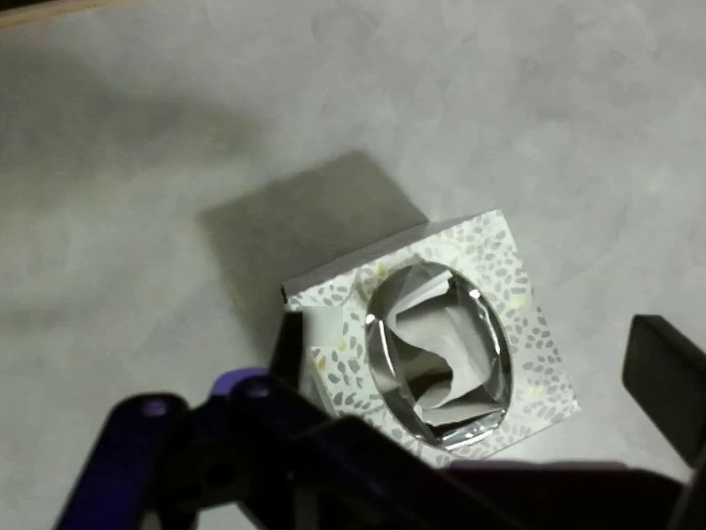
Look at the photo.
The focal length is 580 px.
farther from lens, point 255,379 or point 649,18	Point 649,18
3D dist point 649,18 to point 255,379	44 cm
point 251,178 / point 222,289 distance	8 cm
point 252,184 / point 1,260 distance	17 cm
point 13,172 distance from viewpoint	38 cm
